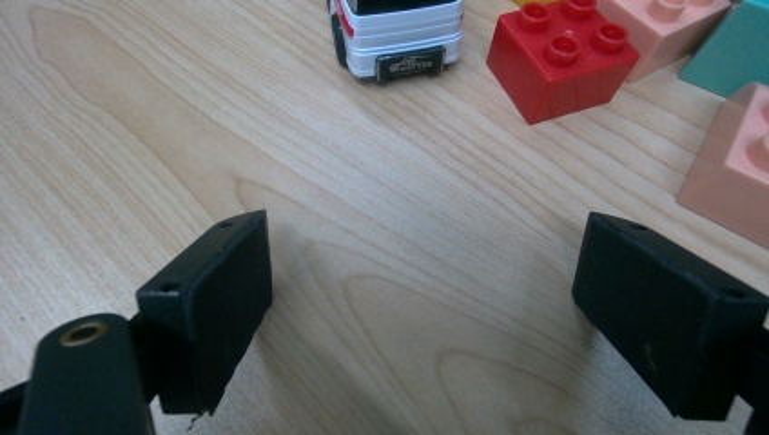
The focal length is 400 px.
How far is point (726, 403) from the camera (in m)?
0.061
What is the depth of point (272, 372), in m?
0.093
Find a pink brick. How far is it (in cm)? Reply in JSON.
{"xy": [724, 189], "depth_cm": 10.4}
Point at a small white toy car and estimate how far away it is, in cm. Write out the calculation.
Pixel: (396, 35)
Opposite edges: (334, 40), (459, 40)
Size in pixels = 459 - 334 = 125 px
True size ≈ 4.1 cm
Distance = focal length · true size / size in pixels = 400 · 4.1 / 125 = 13.1 cm
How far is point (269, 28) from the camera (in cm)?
15.1
